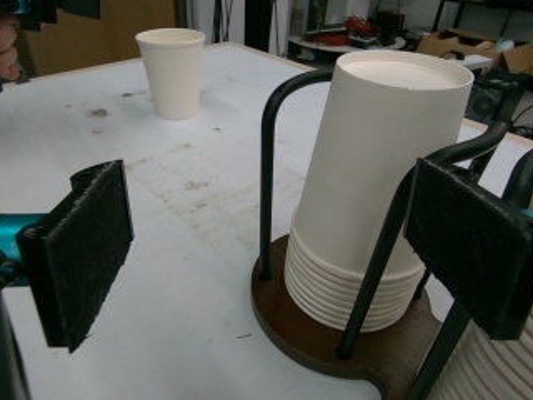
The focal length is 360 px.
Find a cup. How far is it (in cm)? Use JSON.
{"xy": [170, 45], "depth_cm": 38.8}
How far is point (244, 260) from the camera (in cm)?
25.4
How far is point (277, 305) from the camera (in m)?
0.212
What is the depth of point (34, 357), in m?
0.196
